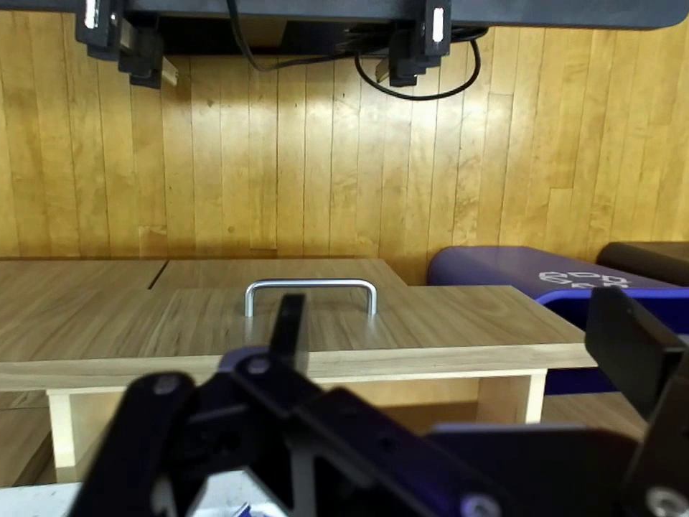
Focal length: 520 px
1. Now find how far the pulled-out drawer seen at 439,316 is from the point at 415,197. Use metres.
0.766 metres
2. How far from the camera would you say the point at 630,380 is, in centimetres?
13.5 centimetres
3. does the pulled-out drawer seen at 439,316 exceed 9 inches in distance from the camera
yes
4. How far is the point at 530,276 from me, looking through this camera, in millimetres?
886 millimetres
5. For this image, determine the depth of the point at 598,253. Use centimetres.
128.6 centimetres
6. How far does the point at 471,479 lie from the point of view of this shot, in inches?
2.9 inches
